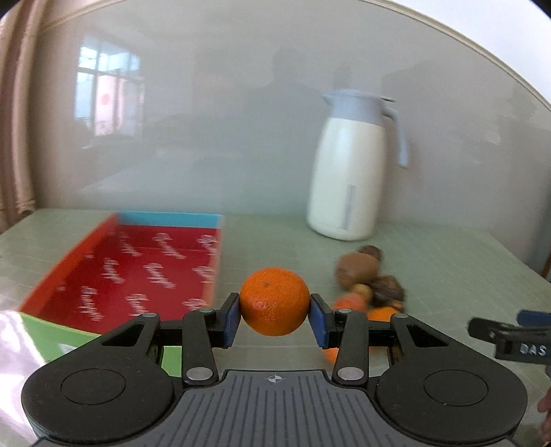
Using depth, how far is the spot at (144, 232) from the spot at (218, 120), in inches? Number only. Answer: 10.6
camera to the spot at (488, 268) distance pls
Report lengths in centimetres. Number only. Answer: 38.2
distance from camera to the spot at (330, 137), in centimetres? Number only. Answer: 40.1
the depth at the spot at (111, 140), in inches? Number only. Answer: 18.1
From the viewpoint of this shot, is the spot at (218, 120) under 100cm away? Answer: yes
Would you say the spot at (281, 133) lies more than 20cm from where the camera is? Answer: yes
